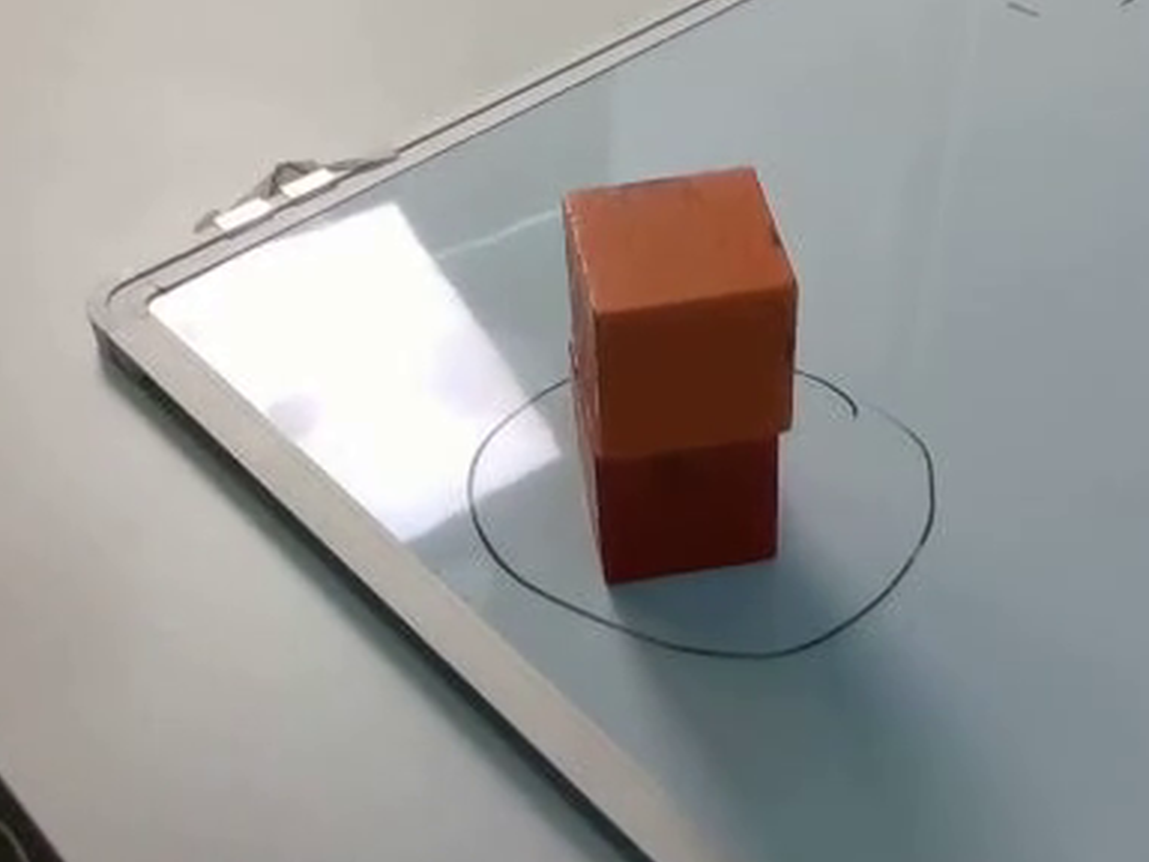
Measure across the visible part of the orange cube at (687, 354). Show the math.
True size ~ 6.9 cm
Opposite edges: (666, 181), (699, 448)
Size in pixels = sqrt((699 - 666)**2 + (448 - 181)**2) = 269 px
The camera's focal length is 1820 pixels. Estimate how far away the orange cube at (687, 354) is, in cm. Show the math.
Distance = focal length * true size / size in pixels = 1820 * 6.9 / 269 = 46.7 cm
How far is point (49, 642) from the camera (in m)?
0.518
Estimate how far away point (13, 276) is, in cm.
62.8
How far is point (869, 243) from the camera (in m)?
0.615
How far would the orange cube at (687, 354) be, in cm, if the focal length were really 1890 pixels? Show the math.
Distance = focal length * true size / size in pixels = 1890 * 6.9 / 269 = 48.5 cm
